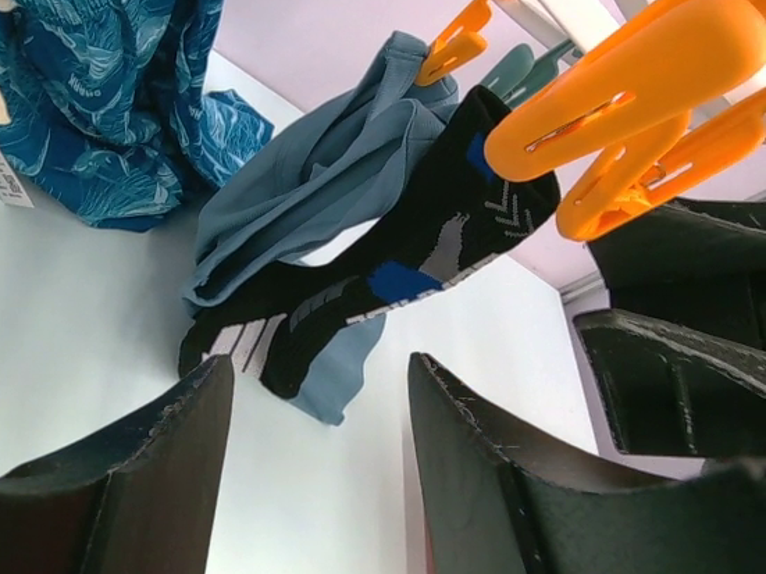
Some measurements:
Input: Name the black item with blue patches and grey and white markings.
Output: A sock
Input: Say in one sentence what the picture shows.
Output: The picture shows a close view of laundry, including a sock, hanging from plastic pegs in front of a robot or hand-held gripper.
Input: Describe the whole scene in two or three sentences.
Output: A black patterned sock and a grey-blue cloth hang from clothes pegs above a pale surface, with a blue patterned fabric at the upper left. Several of the pegs are bright orange. Dark gripper fingers reach in from the bottom of the view.
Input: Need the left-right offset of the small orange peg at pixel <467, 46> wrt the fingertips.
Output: right: 73 mm
